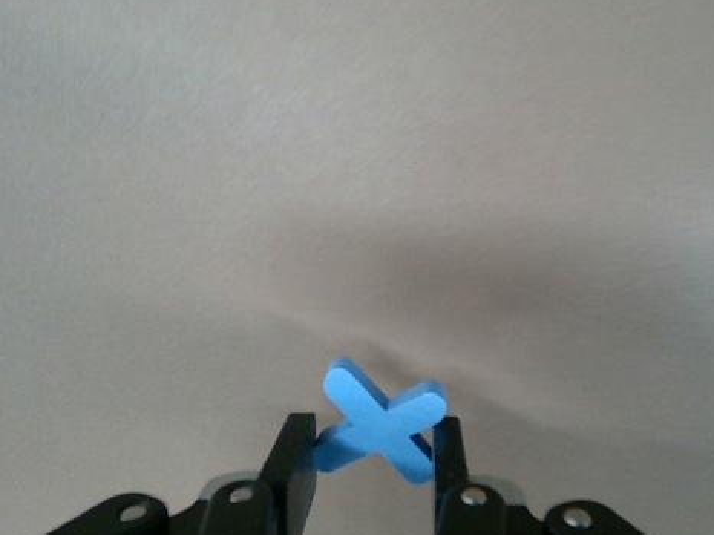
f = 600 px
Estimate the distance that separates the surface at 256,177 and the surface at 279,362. Roughly 58mm.
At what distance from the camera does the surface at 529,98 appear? About 171mm from the camera.
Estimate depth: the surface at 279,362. I'd estimate 191mm.
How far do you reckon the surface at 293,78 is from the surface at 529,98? 71mm or so.
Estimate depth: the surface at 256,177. 184mm from the camera.
